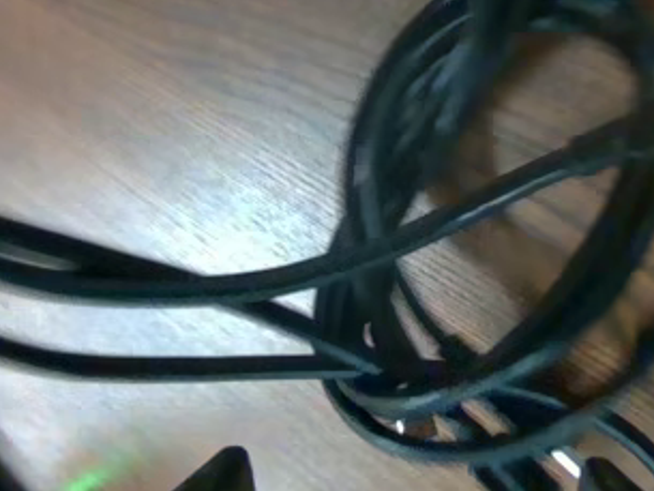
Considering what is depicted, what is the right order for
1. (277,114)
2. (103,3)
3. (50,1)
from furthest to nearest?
(50,1) > (103,3) > (277,114)

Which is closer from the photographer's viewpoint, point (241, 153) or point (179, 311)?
point (241, 153)

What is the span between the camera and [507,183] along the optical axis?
186 millimetres

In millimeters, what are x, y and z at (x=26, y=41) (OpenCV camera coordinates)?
(-141, -97, 350)

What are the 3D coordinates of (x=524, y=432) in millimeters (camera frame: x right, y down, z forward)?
(56, 53, 193)

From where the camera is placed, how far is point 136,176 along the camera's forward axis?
314 millimetres

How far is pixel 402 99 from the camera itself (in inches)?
7.74

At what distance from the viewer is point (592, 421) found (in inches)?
7.30

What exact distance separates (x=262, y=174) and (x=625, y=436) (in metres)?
0.153

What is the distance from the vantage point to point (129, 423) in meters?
0.362

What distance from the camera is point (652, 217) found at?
16.6 cm

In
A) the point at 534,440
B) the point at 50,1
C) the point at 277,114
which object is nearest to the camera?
the point at 534,440

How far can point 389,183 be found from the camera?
200mm

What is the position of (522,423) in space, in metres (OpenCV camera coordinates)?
(0.057, 0.052, 0.197)

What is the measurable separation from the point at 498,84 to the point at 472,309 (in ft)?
0.225

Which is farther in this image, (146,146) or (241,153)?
(146,146)

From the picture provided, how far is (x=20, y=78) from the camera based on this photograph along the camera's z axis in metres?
0.362

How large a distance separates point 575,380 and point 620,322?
0.076 ft

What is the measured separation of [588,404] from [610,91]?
3.36 inches

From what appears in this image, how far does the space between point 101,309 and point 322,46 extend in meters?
0.190

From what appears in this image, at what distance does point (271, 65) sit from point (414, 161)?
77 mm

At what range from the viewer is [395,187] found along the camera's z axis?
7.89 inches

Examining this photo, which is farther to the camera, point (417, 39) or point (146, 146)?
point (146, 146)
